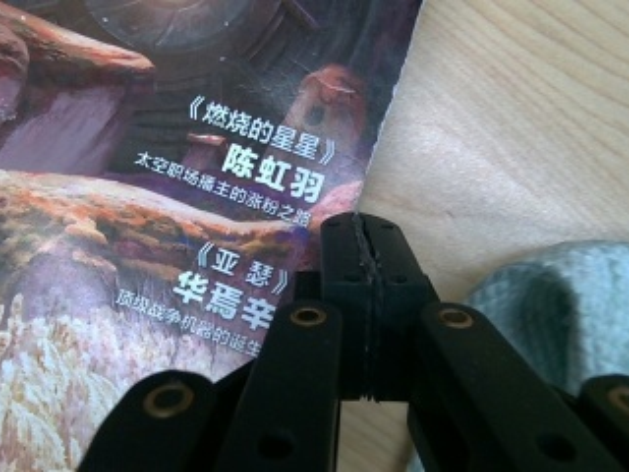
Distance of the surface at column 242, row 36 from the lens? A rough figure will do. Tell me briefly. It's about 11 centimetres away.
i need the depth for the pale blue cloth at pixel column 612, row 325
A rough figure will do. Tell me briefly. The pale blue cloth at pixel column 612, row 325 sits about 10 centimetres away.
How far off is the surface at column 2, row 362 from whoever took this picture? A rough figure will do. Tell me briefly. The depth is 11 centimetres.
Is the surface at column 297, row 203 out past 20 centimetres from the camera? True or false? False
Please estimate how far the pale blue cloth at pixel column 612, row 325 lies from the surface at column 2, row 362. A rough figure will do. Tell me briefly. approx 15 centimetres
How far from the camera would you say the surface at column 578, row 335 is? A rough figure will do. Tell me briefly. I'd estimate 10 centimetres.
